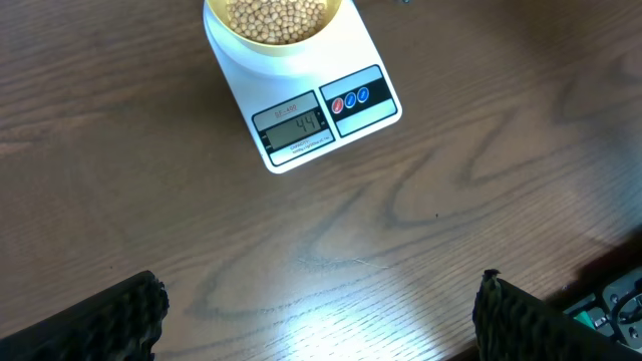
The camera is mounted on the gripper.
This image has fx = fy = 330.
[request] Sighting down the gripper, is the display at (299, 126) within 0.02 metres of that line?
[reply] No
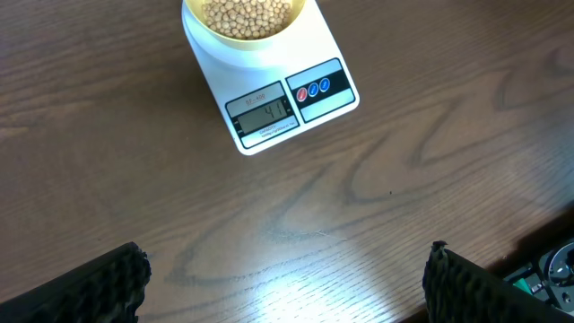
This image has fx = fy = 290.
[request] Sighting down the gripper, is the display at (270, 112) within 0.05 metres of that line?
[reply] Yes
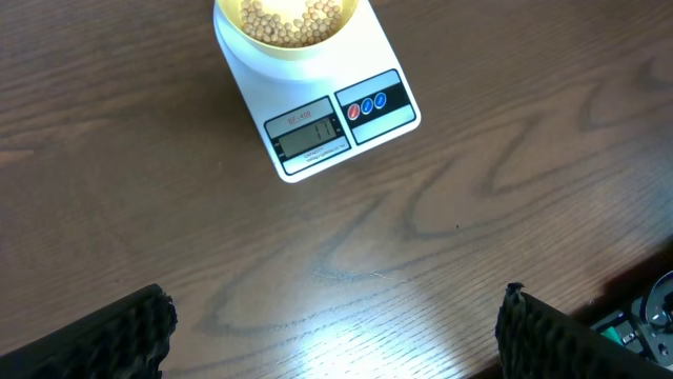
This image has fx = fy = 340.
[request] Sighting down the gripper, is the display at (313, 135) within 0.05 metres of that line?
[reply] Yes
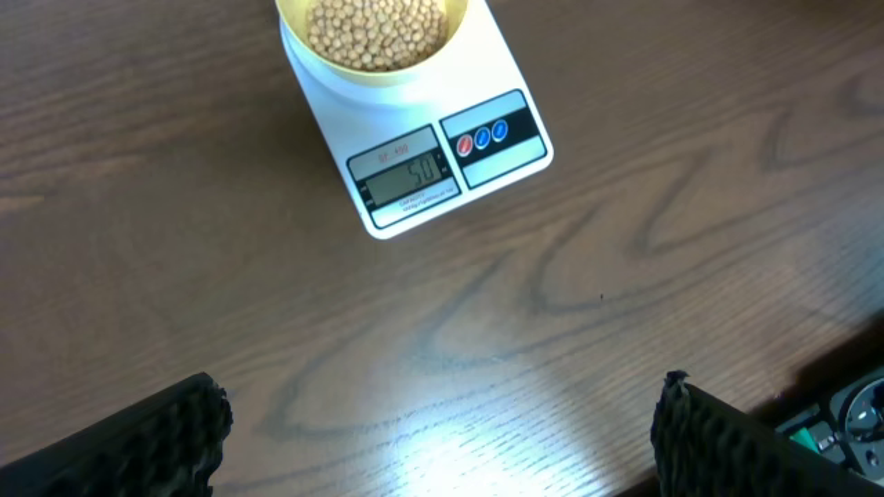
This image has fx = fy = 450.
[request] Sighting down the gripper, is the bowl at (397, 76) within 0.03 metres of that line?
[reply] No
